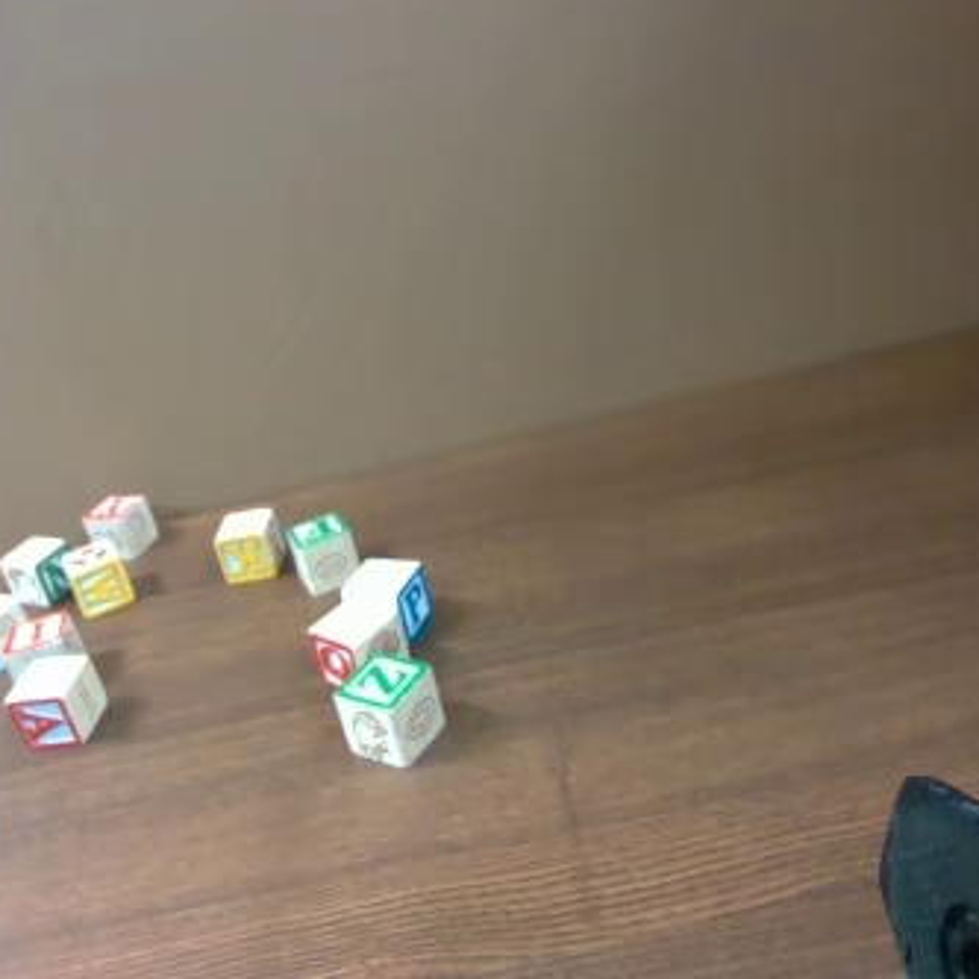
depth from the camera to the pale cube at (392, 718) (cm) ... 37
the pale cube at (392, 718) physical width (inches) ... 2
